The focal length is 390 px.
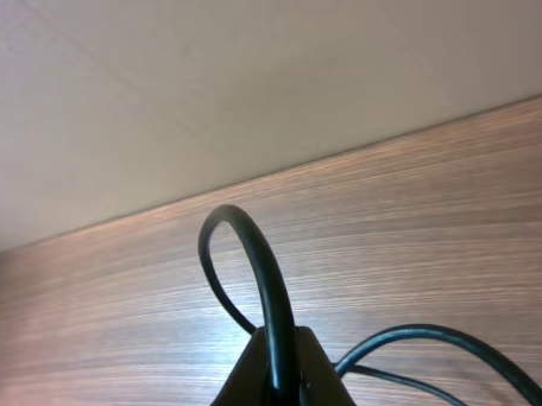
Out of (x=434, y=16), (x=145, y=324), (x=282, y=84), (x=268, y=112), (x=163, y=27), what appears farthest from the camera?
(x=145, y=324)

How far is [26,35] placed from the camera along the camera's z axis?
33.0cm

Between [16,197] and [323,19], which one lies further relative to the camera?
[16,197]

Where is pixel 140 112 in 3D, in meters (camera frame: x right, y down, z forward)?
(-0.138, -0.097, 0.415)

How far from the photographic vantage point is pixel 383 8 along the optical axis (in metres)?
0.280

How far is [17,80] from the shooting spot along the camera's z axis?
38.3cm

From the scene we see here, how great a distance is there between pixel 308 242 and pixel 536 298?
21.5 cm

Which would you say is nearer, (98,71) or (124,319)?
(98,71)

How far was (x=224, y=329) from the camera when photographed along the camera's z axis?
445 millimetres

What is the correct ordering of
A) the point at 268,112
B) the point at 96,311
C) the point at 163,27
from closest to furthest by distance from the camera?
1. the point at 163,27
2. the point at 268,112
3. the point at 96,311

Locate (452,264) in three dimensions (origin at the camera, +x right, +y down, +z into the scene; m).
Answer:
(0.158, 0.053, 0.328)

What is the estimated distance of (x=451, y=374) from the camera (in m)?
0.297

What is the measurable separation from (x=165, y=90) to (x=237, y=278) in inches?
8.87

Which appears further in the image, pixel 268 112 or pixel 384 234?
pixel 268 112

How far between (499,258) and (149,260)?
45.6 centimetres

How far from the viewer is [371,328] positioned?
34.8 centimetres

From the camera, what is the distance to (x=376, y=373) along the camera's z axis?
0.330 meters

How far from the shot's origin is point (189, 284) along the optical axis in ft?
1.664

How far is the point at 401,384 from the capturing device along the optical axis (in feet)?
1.034

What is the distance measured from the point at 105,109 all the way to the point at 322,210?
10.15 inches

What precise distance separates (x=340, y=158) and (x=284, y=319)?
37.8 cm

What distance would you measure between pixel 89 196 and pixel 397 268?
0.489 meters

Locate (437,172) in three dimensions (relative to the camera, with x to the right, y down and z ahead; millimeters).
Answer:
(163, -29, 368)
